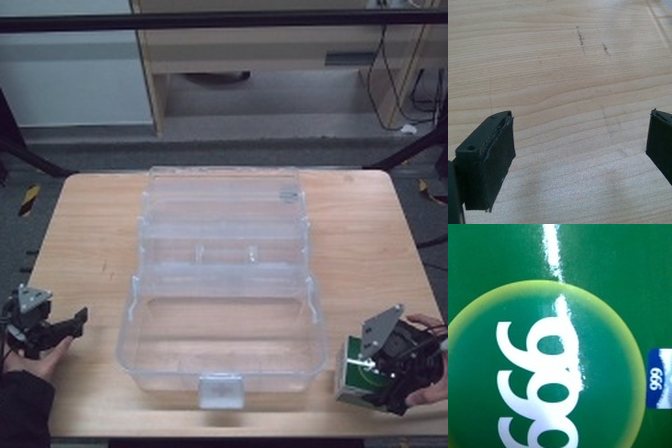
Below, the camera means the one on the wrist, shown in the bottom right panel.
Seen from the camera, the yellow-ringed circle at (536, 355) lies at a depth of 2.6 inches.
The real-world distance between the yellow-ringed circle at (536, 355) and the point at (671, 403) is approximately 1.5 inches.
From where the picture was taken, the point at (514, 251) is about 2.6 inches away.
